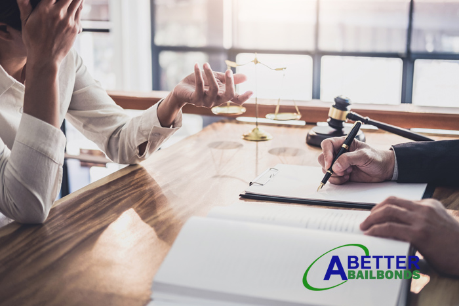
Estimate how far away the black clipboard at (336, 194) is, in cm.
93.3
